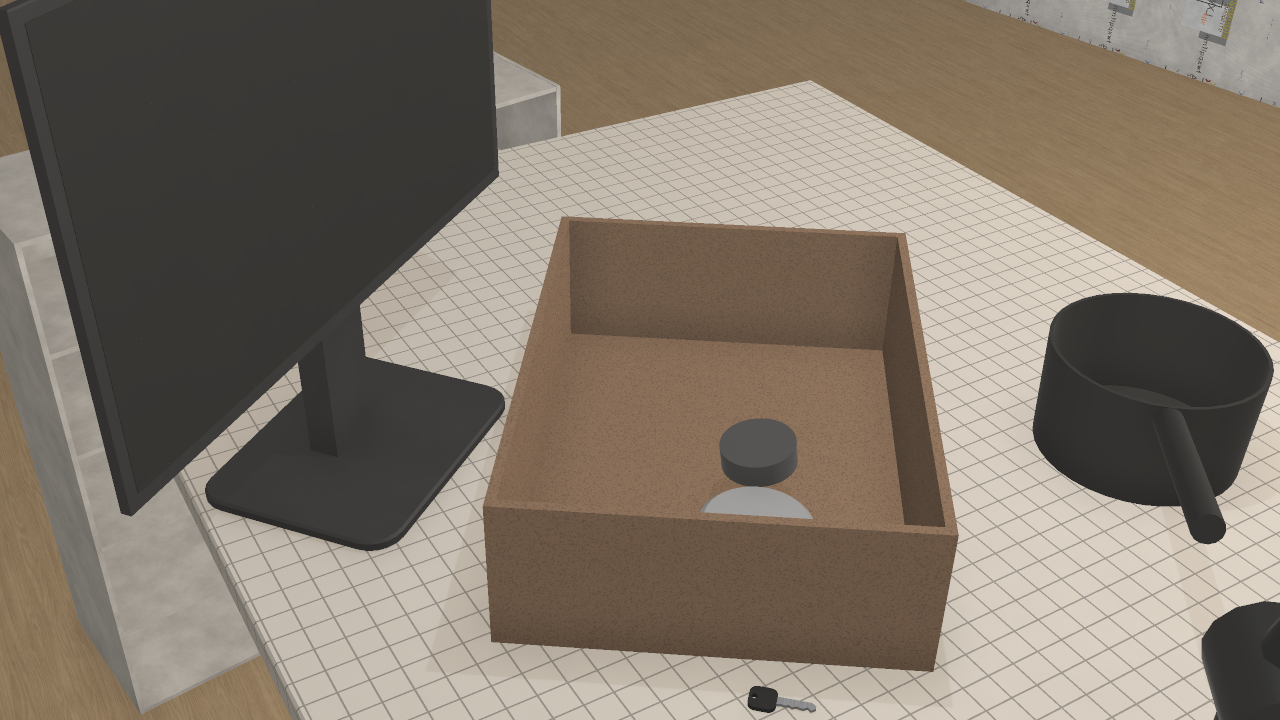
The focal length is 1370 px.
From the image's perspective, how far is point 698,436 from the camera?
113.3 centimetres

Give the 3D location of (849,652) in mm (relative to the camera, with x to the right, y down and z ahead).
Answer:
(140, 196, 916)

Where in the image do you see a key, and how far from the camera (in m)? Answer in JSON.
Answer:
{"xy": [772, 700], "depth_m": 0.893}

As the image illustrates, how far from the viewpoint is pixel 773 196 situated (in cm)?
150.9

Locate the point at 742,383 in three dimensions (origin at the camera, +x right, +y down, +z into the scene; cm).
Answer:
(9.0, 2.1, 119.8)

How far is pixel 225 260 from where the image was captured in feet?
2.875

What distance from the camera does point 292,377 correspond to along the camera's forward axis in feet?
3.941

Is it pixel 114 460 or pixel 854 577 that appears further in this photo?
pixel 854 577

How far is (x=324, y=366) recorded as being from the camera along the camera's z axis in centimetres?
104.3

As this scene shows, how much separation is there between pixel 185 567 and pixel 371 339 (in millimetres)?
900

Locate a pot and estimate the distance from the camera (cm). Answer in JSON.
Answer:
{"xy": [1154, 370], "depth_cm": 118.5}

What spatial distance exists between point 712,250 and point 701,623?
398 millimetres

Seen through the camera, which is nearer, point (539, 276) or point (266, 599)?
point (266, 599)

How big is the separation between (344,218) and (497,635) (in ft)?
1.059

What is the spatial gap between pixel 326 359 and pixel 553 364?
0.639 ft

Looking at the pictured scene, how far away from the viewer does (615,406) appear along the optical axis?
3.827ft

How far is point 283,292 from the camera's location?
0.948m

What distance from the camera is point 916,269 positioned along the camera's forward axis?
137.7cm

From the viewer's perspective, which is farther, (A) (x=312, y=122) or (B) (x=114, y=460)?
(A) (x=312, y=122)
